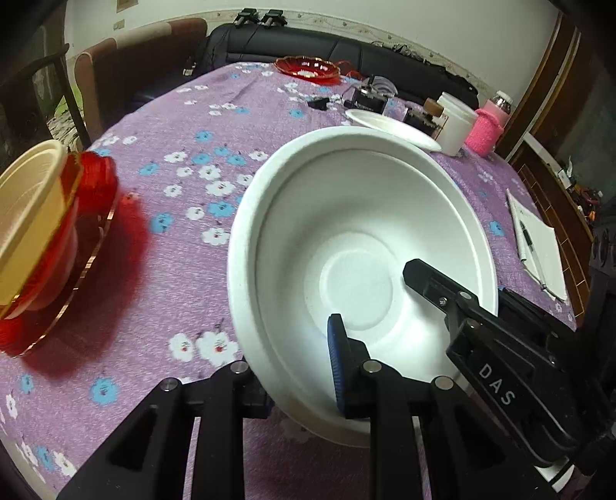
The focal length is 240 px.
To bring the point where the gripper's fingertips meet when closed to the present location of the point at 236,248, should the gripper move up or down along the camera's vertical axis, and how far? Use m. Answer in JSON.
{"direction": "up", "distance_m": 0.038}

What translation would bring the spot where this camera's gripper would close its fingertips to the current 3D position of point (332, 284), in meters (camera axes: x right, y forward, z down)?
(0.015, 0.004, -0.020)

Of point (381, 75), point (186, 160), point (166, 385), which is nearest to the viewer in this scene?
point (166, 385)

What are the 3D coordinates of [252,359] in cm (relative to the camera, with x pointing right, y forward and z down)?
(-1.7, 6.8, 3.1)

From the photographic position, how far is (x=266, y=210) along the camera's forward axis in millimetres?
90

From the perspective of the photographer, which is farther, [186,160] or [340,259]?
[186,160]

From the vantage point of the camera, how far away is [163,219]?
17.7 cm

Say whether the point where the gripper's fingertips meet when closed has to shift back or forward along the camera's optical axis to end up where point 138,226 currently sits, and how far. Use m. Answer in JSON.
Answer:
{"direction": "forward", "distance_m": 0.037}

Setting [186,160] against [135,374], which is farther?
[186,160]

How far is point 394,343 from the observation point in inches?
5.22

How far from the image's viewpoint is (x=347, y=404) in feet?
0.209

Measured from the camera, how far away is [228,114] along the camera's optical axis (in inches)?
11.26

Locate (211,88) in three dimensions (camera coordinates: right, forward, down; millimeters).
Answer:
(-182, 336, -323)

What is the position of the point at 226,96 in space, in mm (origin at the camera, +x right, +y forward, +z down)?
(-140, 322, -282)

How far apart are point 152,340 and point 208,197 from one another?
0.133 m

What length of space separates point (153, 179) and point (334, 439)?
0.260 metres

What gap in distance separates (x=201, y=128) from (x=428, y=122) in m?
0.345

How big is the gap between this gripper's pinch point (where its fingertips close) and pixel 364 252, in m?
0.054

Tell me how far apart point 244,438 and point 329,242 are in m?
0.130

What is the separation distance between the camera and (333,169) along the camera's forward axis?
0.371ft

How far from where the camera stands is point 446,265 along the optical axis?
13.8cm

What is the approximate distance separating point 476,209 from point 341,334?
31.0 centimetres

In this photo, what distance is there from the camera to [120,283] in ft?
0.455

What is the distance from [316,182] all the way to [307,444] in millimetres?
151

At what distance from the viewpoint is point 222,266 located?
6.55 inches

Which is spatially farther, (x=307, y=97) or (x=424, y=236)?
(x=307, y=97)

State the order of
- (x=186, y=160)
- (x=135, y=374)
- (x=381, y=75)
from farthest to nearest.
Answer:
(x=381, y=75) → (x=186, y=160) → (x=135, y=374)
